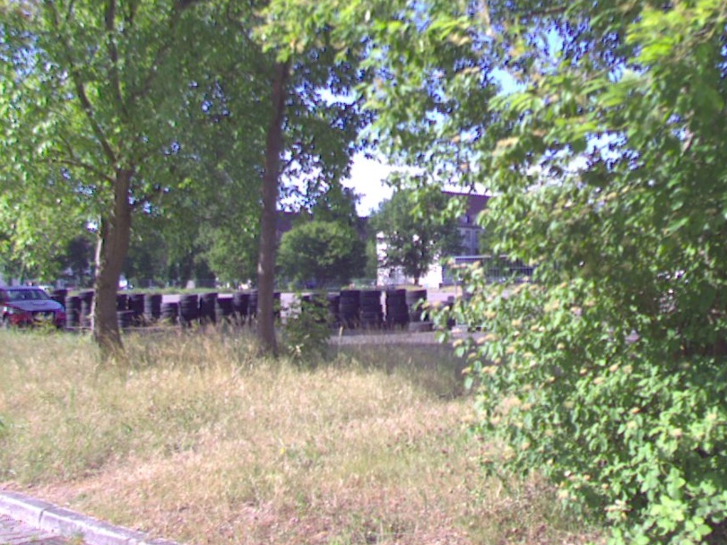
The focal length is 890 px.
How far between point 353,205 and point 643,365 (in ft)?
27.9

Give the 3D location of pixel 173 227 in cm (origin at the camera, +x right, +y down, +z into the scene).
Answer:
(-357, -82, 1718)

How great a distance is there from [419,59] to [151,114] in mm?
6607

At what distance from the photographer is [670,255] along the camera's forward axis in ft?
14.0

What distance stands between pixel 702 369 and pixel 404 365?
6.48 m

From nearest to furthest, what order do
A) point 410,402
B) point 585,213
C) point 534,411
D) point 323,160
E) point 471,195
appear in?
1. point 585,213
2. point 471,195
3. point 534,411
4. point 410,402
5. point 323,160

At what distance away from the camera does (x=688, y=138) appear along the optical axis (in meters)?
2.88

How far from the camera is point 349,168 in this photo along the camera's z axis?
11308 millimetres

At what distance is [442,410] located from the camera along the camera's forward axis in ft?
25.7

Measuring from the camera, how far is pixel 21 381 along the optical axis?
10169 mm

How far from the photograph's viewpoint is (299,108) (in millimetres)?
10434

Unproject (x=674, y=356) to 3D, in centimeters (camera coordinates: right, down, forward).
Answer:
(158, 41, 444)

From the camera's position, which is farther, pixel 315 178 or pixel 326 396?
pixel 315 178

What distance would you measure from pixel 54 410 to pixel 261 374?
7.09 feet

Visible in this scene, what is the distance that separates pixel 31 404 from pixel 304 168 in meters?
4.00

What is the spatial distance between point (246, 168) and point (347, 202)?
8.89ft

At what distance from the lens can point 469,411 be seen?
7.25 meters

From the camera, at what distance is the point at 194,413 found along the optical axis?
8171mm

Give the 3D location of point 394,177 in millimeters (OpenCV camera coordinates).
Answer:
(186, -522, 5070)

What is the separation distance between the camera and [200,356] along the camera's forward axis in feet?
39.2

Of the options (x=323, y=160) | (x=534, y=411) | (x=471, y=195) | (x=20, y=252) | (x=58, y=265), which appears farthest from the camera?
(x=20, y=252)

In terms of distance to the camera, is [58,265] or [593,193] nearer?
[593,193]

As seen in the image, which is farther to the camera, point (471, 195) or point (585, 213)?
point (471, 195)
